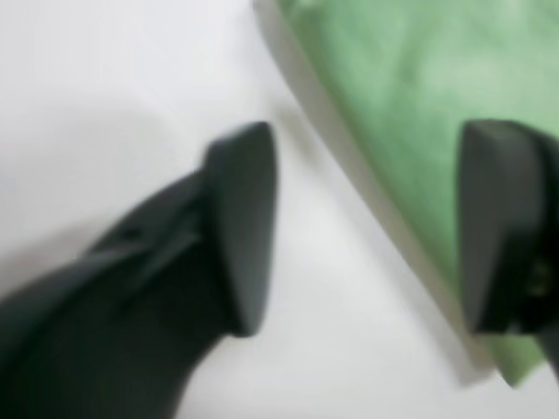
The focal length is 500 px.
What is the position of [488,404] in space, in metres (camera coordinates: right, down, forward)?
(0.079, 0.075, 0.182)

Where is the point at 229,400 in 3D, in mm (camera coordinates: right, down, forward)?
(-18, 73, 204)

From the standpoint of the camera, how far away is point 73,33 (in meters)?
0.20

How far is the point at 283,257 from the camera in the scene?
19.3 centimetres

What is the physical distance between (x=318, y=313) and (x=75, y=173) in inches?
4.21

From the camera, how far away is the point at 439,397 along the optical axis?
0.19 meters

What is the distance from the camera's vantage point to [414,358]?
186mm

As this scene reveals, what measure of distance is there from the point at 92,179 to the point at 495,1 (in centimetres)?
16.4

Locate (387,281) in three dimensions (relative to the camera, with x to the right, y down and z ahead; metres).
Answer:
(0.041, 0.027, 0.186)

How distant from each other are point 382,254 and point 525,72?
0.09m

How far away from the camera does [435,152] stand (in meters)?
0.17

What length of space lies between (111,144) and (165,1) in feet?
0.19

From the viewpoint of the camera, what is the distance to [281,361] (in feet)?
0.65

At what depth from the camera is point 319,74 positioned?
17.9 cm

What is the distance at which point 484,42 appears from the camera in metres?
0.17

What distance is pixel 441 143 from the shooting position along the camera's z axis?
171mm

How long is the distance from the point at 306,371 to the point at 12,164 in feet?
0.45

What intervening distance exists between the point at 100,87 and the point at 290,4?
0.259ft
